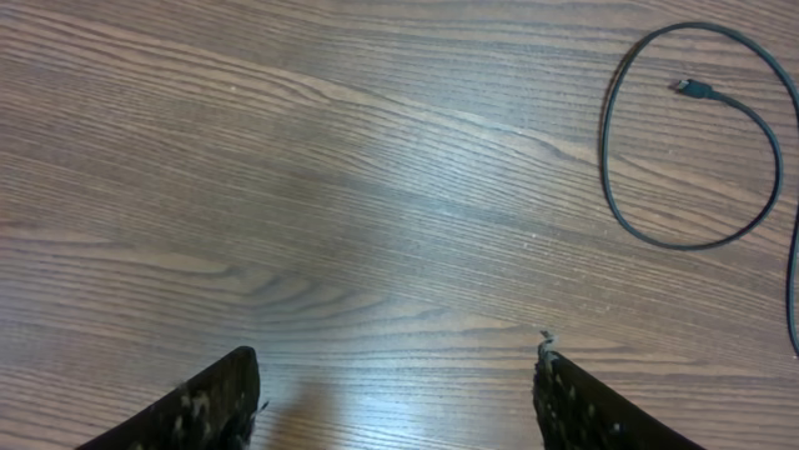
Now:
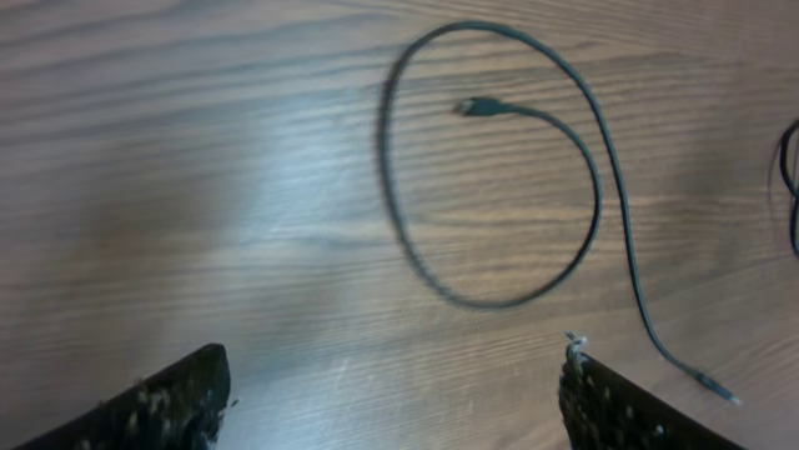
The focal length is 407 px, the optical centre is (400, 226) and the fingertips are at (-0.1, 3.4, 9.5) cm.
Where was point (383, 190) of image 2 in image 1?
[600, 129]
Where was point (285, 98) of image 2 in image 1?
[556, 49]
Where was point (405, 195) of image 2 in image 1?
[612, 136]
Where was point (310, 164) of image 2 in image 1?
[558, 96]
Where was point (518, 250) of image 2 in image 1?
[686, 207]
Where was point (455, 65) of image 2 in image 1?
[682, 53]
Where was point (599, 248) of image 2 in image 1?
[763, 235]
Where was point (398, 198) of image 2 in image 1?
[607, 137]
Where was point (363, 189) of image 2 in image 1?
[587, 124]
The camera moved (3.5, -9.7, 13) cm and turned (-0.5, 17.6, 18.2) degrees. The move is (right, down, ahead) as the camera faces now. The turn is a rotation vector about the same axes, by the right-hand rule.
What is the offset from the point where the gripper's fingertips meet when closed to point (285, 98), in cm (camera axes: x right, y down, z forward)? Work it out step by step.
In image 1: (556, 49)
Lens distortion: small
With the camera's turn undone = (556, 49) rotated by (0.5, -17.6, -18.2) degrees = (367, 34)
Shift in x = 367 − 285 = 82 px
Pixels from centre = 367 − 400 = -33 px
Depth = (focal length × move right − pixels from centre × move ahead) / shift = (407 × 3.5 − (-33) × 13) / 82 = (1424.5 − (-429)) / 82 = 1853.5 / 82 = 22.6 cm
Right of the camera = (x − centre x) × depth / focal length = (285 − 400) × 22.6 / 407 = -6.4 cm
Down from the camera = (y − centre y) × depth / focal length = (98 − 226) × 22.6 / 407 = -7.1 cm
Offset = (right, down, depth) − fingertips = (-6.4, -7.1, 22.6) − (-0.1, 3.4, 9.5) = (-6.3, -10.5, 13.1) cm
Between the fingers? no
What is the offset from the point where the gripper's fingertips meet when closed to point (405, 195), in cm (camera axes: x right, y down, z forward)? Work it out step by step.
In image 1: (612, 136)
Lens distortion: small
With the camera's turn undone = (612, 136) rotated by (0.5, -17.6, -18.2) degrees = (439, 103)
Shift in y = 103 − 195 = -92 px
Pixels from centre = 103 − 226 = -123 px
Depth = (focal length × move down − pixels from centre × move ahead) / shift = (407 × (-9.7) − (-123) × 13) / (-92) = (-3947.9 − (-1599)) / (-92) = -2348.9 / (-92) = 25.5 cm
Right of the camera = (x − centre x) × depth / focal length = (405 − 400) × 25.5 / 407 = 0.3 cm
Down from the camera = (y − centre y) × depth / focal length = (195 − 226) × 25.5 / 407 = -1.9 cm
Offset = (right, down, depth) − fingertips = (0.3, -1.9, 25.5) − (-0.1, 3.4, 9.5) = (0.4, -5.3, 16.0) cm
Between the fingers? no
